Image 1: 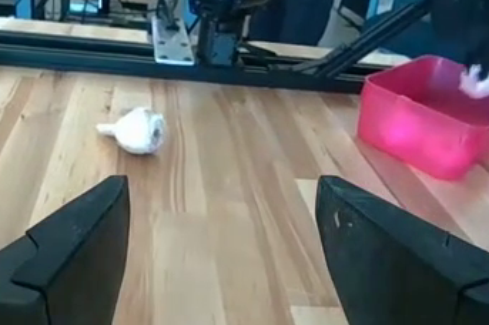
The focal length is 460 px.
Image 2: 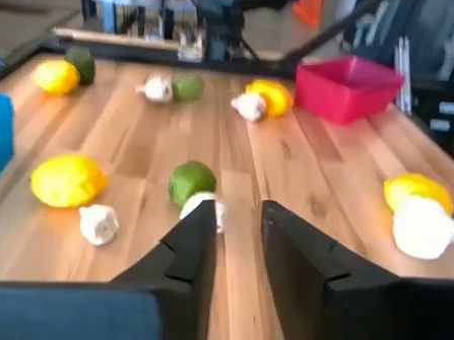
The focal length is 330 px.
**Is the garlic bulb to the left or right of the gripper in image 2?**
left

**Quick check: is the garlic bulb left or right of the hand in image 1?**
left

